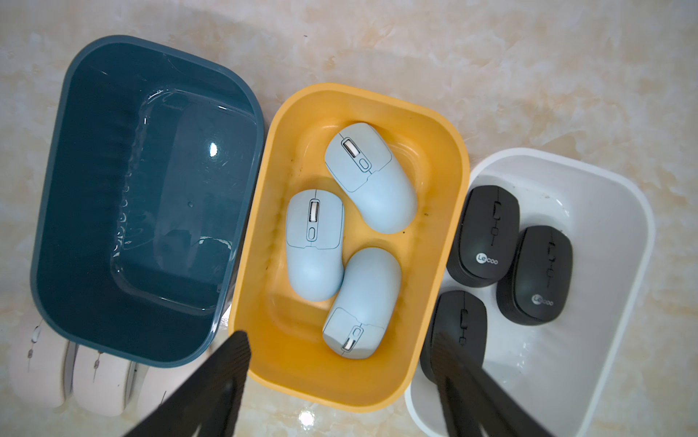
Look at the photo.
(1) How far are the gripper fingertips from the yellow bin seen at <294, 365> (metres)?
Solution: about 0.168 m
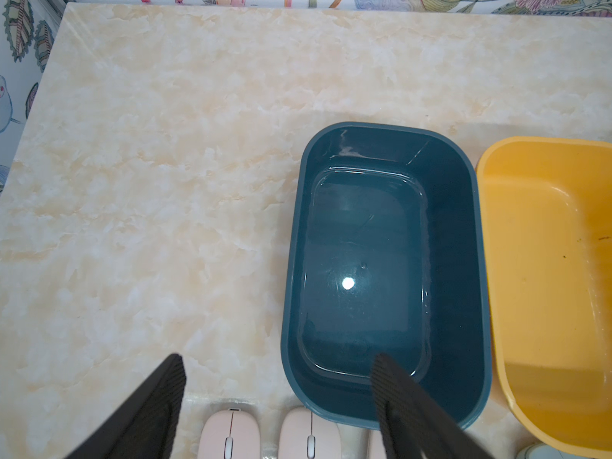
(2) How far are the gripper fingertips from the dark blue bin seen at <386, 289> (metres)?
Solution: about 0.212 m
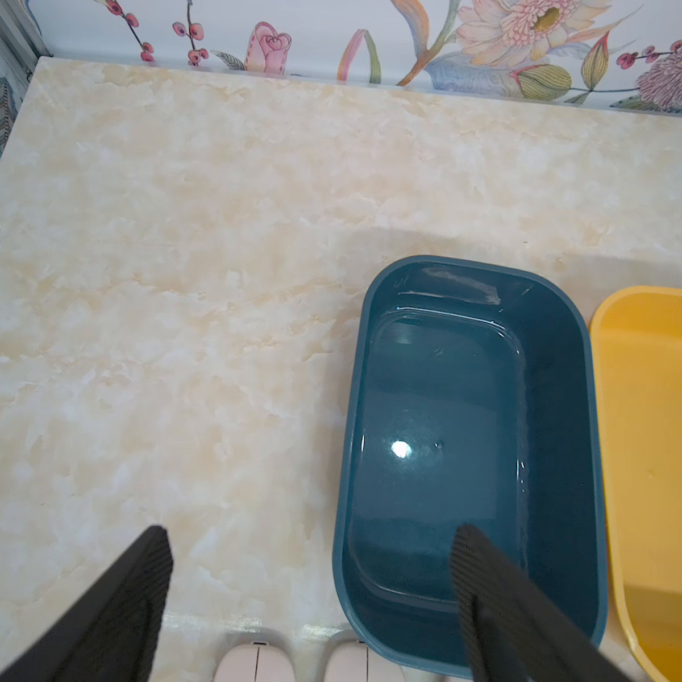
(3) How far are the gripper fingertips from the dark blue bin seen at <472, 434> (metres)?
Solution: about 0.253 m
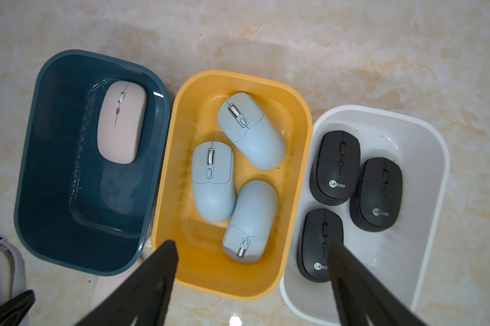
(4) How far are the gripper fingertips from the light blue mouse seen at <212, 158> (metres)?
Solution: about 0.182 m
